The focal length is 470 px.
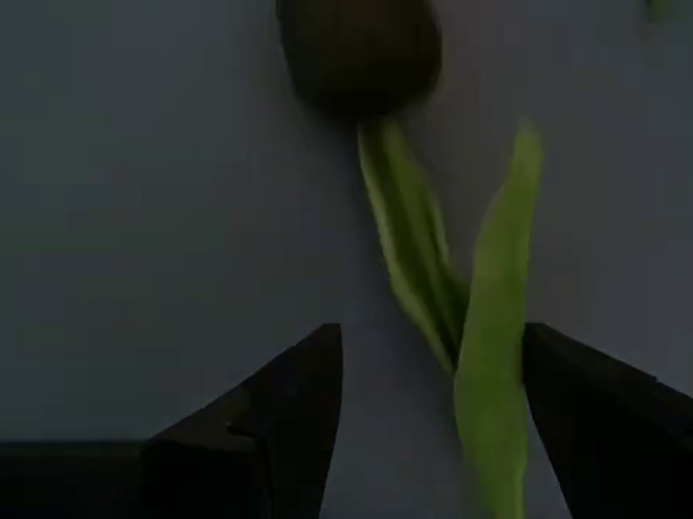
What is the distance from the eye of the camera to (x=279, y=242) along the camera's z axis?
0.123 m

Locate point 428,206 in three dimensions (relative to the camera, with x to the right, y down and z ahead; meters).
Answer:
(0.021, -0.014, 0.119)

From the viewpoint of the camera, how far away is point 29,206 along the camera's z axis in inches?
4.57

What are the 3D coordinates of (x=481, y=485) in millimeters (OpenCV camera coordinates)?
(37, 62, 125)

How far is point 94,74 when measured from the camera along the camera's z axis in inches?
4.53

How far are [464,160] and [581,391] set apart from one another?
0.236 ft

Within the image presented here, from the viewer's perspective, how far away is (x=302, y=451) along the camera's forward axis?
75 mm

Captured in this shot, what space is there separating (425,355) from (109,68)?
0.350 feet

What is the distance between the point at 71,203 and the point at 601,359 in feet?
0.396

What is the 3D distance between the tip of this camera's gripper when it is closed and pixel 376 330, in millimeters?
23

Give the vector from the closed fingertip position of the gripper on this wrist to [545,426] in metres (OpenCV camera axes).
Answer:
(0.018, 0.013, -0.019)

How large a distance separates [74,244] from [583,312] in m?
0.138

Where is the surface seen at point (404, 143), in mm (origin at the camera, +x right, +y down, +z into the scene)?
(15, -30, 120)

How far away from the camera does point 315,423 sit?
0.082 metres

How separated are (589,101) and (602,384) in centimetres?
9.3

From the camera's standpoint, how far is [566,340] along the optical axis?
0.294ft

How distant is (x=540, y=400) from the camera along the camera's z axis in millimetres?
90

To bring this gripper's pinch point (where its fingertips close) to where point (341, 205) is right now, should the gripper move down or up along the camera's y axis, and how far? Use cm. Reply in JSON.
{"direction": "up", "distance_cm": 3.4}

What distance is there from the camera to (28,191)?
0.116m

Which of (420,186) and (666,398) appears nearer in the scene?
(666,398)

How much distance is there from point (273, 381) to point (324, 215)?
57 millimetres

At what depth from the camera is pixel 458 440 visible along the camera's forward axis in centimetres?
13.3

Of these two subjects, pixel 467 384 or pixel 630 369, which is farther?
pixel 467 384

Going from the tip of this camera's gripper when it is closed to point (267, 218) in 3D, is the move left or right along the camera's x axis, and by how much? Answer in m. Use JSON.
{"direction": "left", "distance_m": 0.041}

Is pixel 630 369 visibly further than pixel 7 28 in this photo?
No
